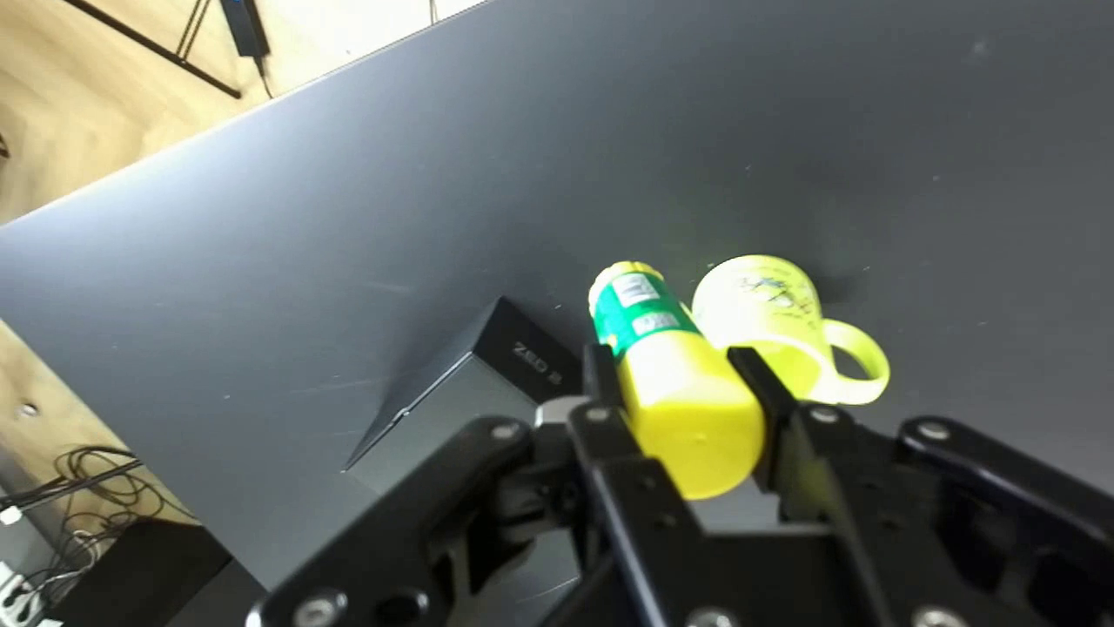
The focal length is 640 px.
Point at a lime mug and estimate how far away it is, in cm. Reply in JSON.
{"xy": [758, 300], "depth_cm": 38.8}
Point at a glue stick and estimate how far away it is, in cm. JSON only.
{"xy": [682, 392], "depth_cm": 14.1}
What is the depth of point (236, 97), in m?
1.38
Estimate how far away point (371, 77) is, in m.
0.43
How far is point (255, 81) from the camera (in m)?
1.34
